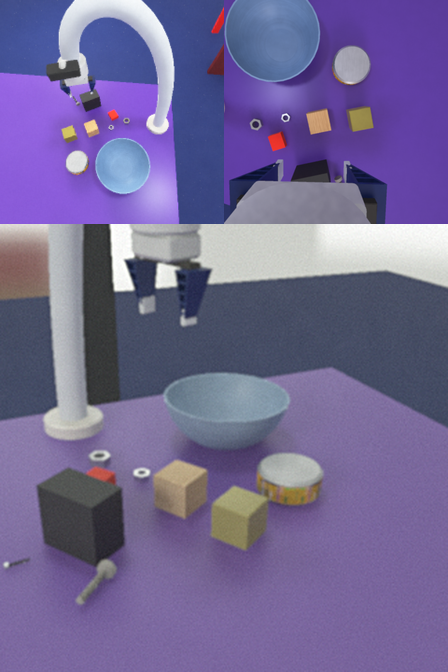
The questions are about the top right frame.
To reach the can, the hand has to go right.
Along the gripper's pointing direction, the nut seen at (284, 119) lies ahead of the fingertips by 23 centimetres.
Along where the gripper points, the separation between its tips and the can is 21 centimetres.
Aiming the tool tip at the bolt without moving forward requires 4 centimetres to the right and 13 centimetres down.
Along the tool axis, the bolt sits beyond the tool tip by 22 centimetres.
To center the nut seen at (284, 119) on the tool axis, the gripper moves 9 centimetres to the left and 2 centimetres up.
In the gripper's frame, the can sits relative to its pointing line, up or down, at 14 centimetres up.
